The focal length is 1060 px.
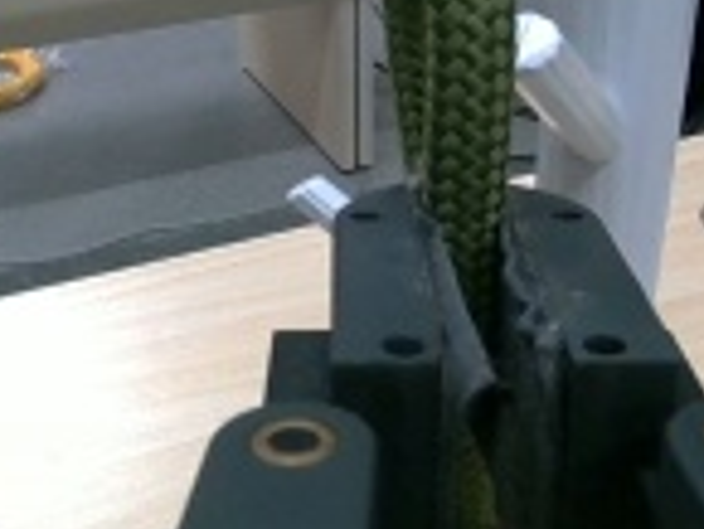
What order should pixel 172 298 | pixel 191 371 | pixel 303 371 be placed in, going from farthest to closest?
pixel 172 298 > pixel 191 371 > pixel 303 371

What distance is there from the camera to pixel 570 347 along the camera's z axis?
8.1cm

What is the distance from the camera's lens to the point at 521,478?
9.0 centimetres

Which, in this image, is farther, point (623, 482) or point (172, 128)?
point (172, 128)

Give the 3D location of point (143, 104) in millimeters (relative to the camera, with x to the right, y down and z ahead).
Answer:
(-437, -338, 2204)

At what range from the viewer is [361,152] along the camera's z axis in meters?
1.915

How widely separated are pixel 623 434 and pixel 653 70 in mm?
72

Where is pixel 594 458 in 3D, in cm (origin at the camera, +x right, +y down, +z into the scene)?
(1.9, 1.5, 8.2)

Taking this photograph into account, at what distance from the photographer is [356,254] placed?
9.6 centimetres

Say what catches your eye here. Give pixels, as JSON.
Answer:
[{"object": "green braided cord", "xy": [453, 75]}]

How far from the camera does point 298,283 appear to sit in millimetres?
454

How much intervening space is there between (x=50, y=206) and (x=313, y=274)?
4.884 feet

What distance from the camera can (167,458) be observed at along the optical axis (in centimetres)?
36.5

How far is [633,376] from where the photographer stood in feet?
0.260

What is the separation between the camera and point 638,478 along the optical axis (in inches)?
3.22

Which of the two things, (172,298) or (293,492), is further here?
(172,298)

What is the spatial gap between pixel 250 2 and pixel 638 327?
168.4cm

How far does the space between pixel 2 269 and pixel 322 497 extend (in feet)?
5.616
